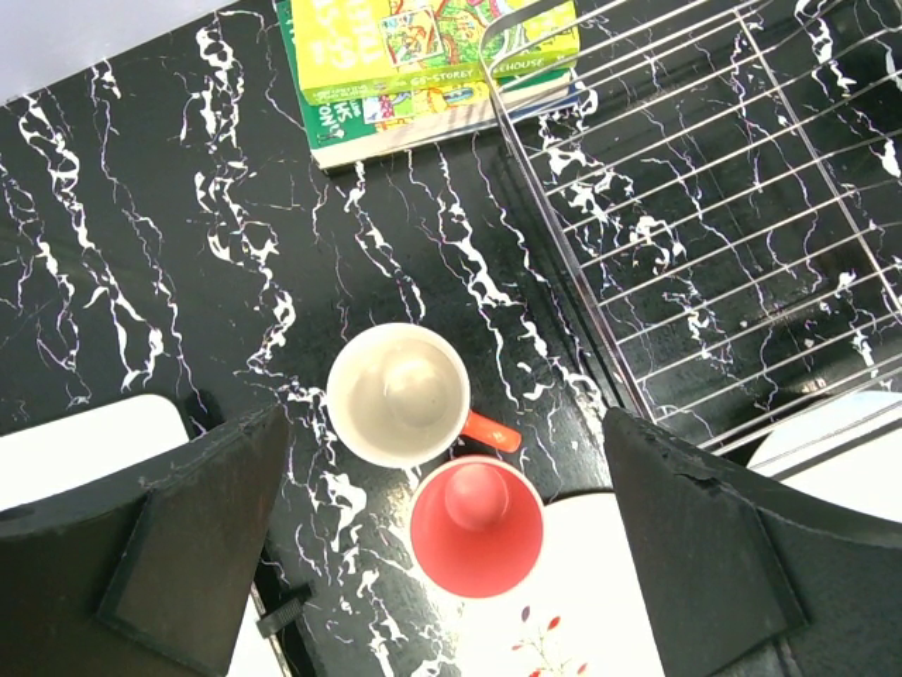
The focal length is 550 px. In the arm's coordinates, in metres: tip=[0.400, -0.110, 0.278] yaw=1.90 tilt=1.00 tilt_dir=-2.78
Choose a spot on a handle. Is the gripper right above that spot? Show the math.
Handle: pixel (481, 429)
Going straight down, the gripper lands at: (463, 415)
Gap right in the image ≈ 0.010 m
Gap up in the image ≈ -0.009 m
Image right, in the arm's axes = (cos(yaw), sin(yaw)) = (cos(1.90), sin(1.90)) = (-0.323, 0.946)
Image up, in the arm's axes = (-sin(yaw), cos(yaw)) = (-0.946, -0.323)
Move = gap right × image right + gap up × image up = 0.010 × (-0.323, 0.946) + (-0.009) × (-0.946, -0.323) = (0.005, 0.012) m
New position = tip + move = (0.400, -0.110) + (0.005, 0.012) = (0.405, -0.098) m
Length of the move = √(0.005² + 0.012²) = 0.013 m
Lined up (within 0.02 m)? 0.013 < 0.02, so yes
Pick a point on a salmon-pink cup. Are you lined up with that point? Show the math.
Salmon-pink cup: pixel (477, 529)
Going straight down, the gripper lands at: (463, 415)
Gap right in the image ≈ 0.007 m
Gap up in the image ≈ -0.083 m
Image right, in the arm's axes = (cos(yaw), sin(yaw)) = (cos(1.90), sin(1.90)) = (-0.323, 0.946)
Image up, in the arm's axes = (-sin(yaw), cos(yaw)) = (-0.946, -0.323)
Move = gap right × image right + gap up × image up = 0.007 × (-0.323, 0.946) + (-0.083) × (-0.946, -0.323) = (0.076, 0.033) m
New position = tip + move = (0.400, -0.110) + (0.076, 0.033) = (0.476, -0.077) m
Length of the move = √(0.076² + 0.033²) = 0.083 m
Lined up (within 0.02 m)? 0.083 ≥ 0.02, so no
